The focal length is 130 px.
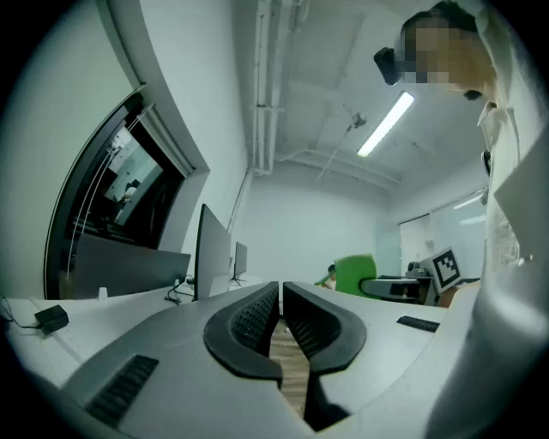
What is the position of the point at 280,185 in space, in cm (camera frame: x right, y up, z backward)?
(9.2, 71.7, -281.0)

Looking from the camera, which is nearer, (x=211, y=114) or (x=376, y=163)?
(x=211, y=114)

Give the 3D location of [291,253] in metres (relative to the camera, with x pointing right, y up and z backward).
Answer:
(0.276, -0.677, -2.416)

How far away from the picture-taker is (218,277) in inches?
18.25

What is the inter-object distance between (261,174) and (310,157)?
4.017 ft

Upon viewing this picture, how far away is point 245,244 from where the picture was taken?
2.35 m

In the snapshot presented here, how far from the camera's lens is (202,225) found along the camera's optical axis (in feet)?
0.93

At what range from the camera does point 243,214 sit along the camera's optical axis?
2.49 m

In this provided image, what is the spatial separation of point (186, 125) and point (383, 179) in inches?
164.91

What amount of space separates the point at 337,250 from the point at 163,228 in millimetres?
2852

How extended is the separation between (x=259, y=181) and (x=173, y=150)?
6.725 ft

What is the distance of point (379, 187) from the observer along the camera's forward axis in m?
3.22

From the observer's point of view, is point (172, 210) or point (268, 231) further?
point (268, 231)

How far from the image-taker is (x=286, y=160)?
305.4 cm

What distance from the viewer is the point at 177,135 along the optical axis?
710 millimetres

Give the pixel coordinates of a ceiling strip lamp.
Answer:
(386,125)

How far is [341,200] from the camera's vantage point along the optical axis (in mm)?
2904

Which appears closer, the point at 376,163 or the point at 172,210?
the point at 172,210
